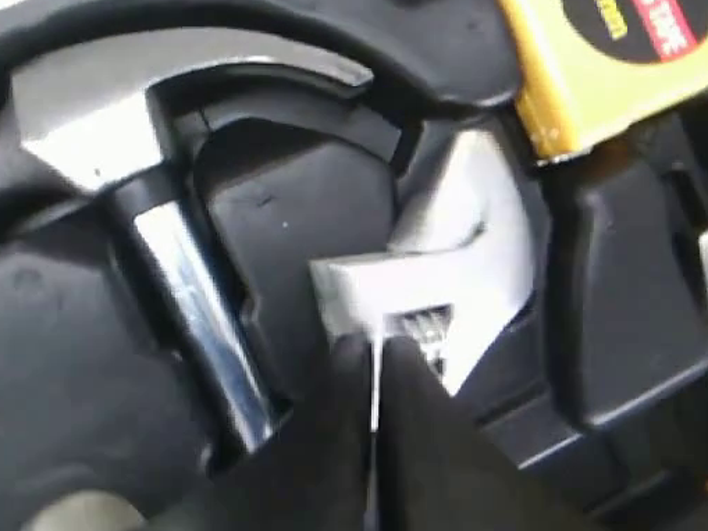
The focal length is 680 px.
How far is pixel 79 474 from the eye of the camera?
130mm

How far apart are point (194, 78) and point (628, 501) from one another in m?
0.14

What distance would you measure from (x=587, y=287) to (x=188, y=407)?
8.5cm

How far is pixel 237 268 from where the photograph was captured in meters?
0.14

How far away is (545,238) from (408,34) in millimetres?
55

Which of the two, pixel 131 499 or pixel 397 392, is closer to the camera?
pixel 397 392

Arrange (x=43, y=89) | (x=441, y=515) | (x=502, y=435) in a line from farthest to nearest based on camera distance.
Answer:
(x=502, y=435), (x=43, y=89), (x=441, y=515)

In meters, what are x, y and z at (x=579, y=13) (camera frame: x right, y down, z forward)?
(0.046, -0.052, 0.138)

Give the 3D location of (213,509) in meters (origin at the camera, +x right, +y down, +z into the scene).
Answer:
(-0.013, 0.023, 0.066)

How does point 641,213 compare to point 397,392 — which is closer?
point 397,392

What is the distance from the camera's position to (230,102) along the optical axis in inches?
5.99

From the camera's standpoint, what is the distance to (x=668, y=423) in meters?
0.17

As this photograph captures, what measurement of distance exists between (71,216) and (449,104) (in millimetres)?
79

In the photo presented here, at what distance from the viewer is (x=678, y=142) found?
164 millimetres

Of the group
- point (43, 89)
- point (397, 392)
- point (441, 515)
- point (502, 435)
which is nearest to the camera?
point (441, 515)

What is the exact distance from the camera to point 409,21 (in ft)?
0.45

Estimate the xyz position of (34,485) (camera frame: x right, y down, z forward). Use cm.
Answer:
(-5.8, 3.9, 12.8)

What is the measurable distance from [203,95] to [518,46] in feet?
0.22

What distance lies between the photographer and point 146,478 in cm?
13.2

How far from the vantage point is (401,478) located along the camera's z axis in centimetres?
8.0

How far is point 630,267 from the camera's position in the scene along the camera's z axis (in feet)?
0.48

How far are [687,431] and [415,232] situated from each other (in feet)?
0.30

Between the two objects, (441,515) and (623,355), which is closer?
(441,515)
